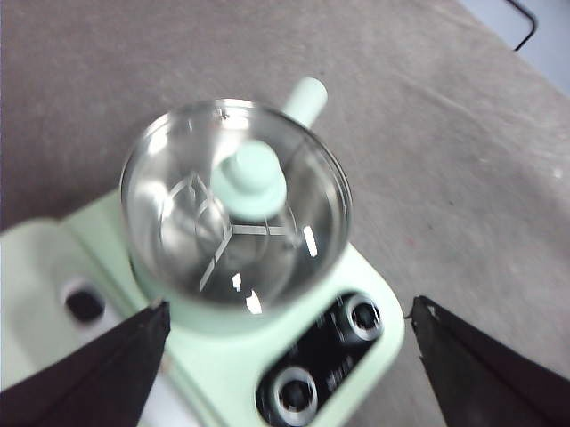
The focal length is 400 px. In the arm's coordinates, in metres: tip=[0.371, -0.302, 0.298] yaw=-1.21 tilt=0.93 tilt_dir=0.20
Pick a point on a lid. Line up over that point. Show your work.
Lid: at (236, 209)
Spot straight below the gripper: (231, 402)
Offset right in the picture ≈ -0.016 m
Offset up in the picture ≈ 0.094 m
Picture right, in the arm's axes = (cos(yaw), sin(yaw)) = (cos(-1.21), sin(-1.21)) = (0.353, -0.936)
Picture up, in the arm's axes = (-sin(yaw), cos(yaw)) = (0.936, 0.353)
Move = offset right × picture right + offset up × picture up = -0.016 × (0.353, -0.936) + 0.094 × (0.936, 0.353) = (0.082, 0.048) m
New position = tip + move = (0.371, -0.302) + (0.082, 0.048) = (0.453, -0.254) m
Distance to move = √(0.082² + 0.048²) = 0.095 m
Lined up before the move (within 0.02 m)? 0.095 ≥ 0.02, so no
